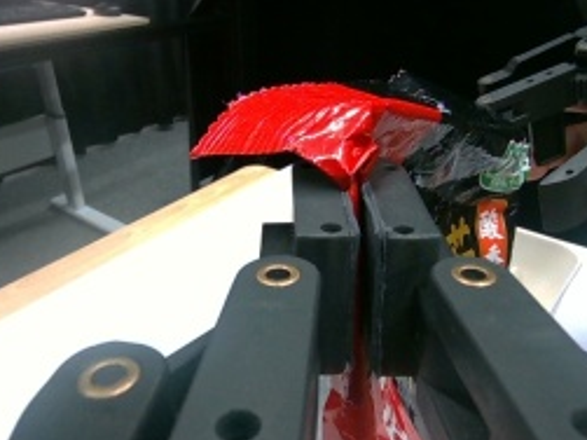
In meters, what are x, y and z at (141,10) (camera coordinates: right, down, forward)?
(-0.722, -0.997, 2.434)

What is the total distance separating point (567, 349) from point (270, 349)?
0.036 metres

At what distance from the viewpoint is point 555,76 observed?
24.2 cm

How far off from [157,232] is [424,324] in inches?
21.74

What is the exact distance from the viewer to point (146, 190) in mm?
2173

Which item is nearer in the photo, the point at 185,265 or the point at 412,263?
the point at 412,263

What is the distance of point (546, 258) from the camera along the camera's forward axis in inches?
15.62

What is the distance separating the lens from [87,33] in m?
1.285

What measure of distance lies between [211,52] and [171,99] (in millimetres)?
1343

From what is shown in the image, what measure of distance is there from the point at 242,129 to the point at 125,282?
41.6cm

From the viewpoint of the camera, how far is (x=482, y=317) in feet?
0.217

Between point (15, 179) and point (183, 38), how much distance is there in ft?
4.170

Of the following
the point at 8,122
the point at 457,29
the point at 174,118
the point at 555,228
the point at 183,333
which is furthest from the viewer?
the point at 174,118

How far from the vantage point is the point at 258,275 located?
0.077 meters

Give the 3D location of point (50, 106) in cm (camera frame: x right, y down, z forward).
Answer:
(-82.9, -38.7, 175.5)

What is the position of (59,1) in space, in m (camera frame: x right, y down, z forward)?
(-0.941, -0.882, 2.067)

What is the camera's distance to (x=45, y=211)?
2.043 meters

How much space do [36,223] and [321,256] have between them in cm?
211.6

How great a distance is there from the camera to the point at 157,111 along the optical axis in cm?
277.9

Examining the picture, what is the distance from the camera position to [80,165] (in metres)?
2.416

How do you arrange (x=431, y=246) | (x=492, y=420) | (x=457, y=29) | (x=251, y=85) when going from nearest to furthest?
(x=492, y=420)
(x=431, y=246)
(x=457, y=29)
(x=251, y=85)

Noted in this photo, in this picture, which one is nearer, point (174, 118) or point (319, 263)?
point (319, 263)

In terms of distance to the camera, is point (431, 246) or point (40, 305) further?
point (40, 305)
